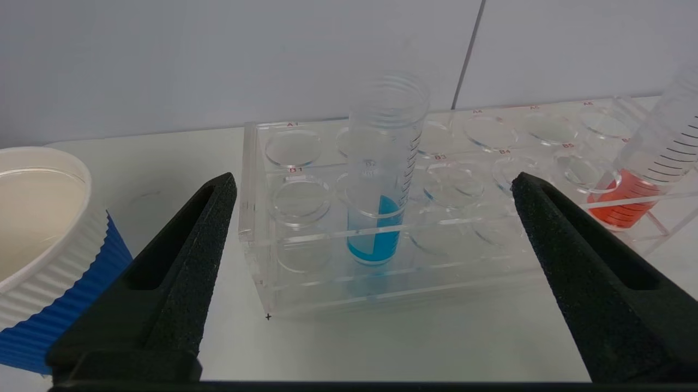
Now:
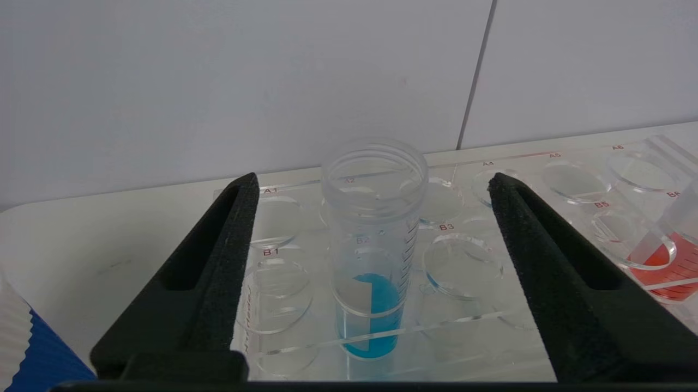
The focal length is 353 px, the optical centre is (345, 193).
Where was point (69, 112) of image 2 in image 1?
[103, 54]
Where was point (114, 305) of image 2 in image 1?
[146, 228]
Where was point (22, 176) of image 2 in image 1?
[55, 114]
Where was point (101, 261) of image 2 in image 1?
[131, 192]
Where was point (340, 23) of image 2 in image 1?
out of view
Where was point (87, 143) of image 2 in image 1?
[117, 85]
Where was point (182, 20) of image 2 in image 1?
out of view
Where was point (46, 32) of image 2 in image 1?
out of view
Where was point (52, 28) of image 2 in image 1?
out of view
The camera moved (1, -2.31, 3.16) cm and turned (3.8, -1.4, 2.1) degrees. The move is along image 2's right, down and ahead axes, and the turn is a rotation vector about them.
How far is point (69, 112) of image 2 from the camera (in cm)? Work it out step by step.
Same point in image 1: (103, 54)
Lens distortion: small
Without the rotation = (103, 54) rotated by (-3.8, 1.4, -2.1) degrees = (116, 91)
Shift in x = 116 - 69 = 47 px
Pixels from centre = 116 - 345 = -229 px
Depth = (focal length * move right - pixels from centre * move ahead) / shift = (353 * 1 - (-229) * 3.16) / 47 = (353 - (-723.64)) / 47 = 1076.64 / 47 = 22.9 cm
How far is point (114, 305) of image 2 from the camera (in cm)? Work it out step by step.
Same point in image 1: (146, 228)
Lens distortion: small
Without the rotation = (146, 228) rotated by (-3.8, 1.4, -2.1) degrees = (157, 258)
Shift in y = 258 - 305 = -47 px
Pixels from centre = 258 - 193 = 65 px
Depth = (focal length * move down - pixels from centre * move ahead) / shift = (353 * (-2.31) - 65 * 3.16) / (-47) = (-815.43 - 205.4) / (-47) = -1020.83 / (-47) = 21.7 cm
